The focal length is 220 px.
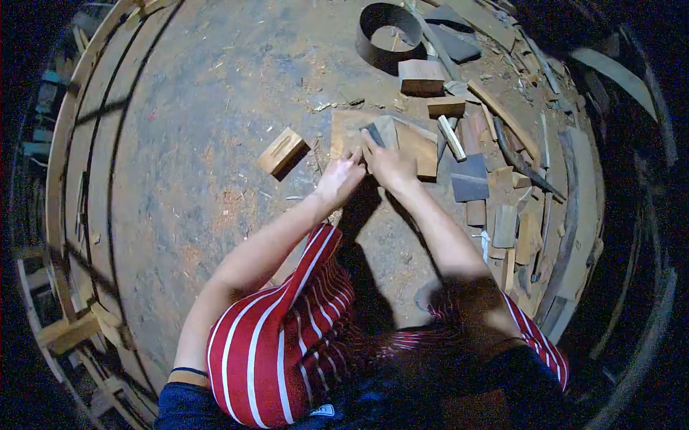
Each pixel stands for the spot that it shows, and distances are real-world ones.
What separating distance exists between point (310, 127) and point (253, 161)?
0.170 m

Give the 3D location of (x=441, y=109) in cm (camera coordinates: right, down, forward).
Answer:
(24.6, -27.5, 48.5)

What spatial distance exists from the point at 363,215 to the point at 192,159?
1.691ft

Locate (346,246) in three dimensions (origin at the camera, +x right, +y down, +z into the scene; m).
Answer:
(-0.001, 0.073, 0.525)

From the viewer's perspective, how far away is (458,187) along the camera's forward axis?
521 millimetres

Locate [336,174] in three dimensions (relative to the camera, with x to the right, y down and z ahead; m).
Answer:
(-0.017, -0.070, 0.373)

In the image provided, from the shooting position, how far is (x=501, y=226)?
1.756 ft

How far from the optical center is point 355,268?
0.532 meters

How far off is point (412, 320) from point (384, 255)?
21.3 centimetres

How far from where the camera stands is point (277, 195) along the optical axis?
532 millimetres

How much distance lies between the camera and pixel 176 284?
0.546 meters

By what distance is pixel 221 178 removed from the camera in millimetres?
522

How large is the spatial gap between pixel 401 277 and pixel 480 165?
361 mm

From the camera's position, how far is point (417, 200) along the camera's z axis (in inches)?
13.23

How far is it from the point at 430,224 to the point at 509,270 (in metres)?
0.457

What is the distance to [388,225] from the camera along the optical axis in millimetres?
547

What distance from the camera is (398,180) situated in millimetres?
357

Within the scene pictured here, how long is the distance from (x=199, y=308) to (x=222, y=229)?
375mm
